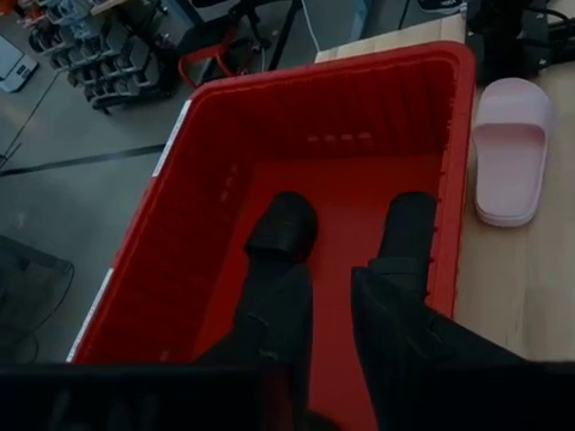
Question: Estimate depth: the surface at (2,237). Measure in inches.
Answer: 87.6 in

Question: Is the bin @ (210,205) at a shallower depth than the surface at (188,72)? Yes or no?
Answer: Yes

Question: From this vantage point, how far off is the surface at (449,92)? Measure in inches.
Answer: 19.7 in

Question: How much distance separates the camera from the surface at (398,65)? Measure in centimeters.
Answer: 49.5 cm

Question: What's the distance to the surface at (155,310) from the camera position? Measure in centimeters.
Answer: 57.5 cm

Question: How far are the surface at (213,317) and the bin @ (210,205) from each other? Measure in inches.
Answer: 7.5 in

